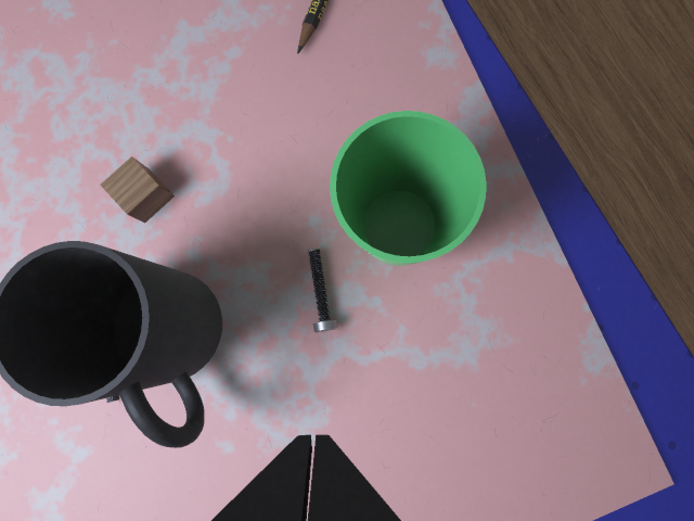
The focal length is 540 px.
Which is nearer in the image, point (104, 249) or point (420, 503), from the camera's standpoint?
point (104, 249)

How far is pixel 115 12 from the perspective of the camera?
38.4 cm

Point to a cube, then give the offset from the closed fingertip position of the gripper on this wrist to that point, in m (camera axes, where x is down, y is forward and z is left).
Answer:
[137, 190], offset (-0.079, 0.231, 0.123)

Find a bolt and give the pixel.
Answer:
(320, 293)

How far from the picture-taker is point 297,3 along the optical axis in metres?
0.38

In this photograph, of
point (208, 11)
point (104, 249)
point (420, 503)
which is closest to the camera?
point (104, 249)

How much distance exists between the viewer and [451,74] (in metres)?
0.36

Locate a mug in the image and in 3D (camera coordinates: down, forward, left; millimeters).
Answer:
(94, 330), at (42, 327, 150)

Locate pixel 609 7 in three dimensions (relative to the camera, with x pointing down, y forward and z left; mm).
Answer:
(-585, 1227, -607)

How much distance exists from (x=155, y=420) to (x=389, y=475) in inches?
5.98

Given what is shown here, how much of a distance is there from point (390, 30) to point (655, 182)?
3.366 feet

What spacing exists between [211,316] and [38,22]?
24.9 cm

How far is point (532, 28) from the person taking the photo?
1230 mm

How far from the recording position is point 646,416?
13.01 inches

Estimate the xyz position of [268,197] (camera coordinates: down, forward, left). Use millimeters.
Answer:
(-42, 360, 52)

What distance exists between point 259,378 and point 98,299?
10.7cm

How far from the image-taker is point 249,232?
14.07 inches

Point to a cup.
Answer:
(408, 187)

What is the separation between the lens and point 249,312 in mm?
350

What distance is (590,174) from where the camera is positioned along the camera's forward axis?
1.18 m

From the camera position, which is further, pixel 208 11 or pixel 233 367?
pixel 208 11
